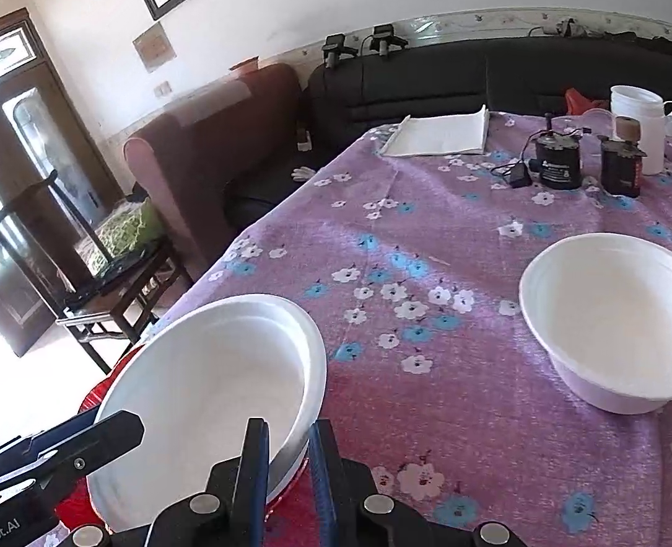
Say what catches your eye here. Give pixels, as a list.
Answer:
- resting white bowl (624, 317)

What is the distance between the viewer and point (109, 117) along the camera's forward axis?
8.295ft

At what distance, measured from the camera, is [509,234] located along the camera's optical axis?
0.343 meters

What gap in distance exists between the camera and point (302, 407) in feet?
0.405

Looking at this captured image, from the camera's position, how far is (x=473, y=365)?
243 mm

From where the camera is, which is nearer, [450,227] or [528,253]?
[528,253]

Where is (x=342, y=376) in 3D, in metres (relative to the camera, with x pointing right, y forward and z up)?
(0.005, 0.265, -0.073)

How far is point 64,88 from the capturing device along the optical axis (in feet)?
7.801

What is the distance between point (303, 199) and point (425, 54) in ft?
4.053

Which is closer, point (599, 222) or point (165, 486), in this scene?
point (165, 486)

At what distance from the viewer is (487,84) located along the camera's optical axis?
1243mm

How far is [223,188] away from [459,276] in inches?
51.74

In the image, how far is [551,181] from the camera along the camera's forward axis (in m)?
0.400

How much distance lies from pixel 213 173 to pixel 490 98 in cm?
110.4

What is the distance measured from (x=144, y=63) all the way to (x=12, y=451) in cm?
273.0

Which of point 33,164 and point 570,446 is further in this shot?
point 33,164

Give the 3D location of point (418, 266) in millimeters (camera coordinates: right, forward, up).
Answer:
(74, 334, 7)

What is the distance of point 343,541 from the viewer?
64 mm
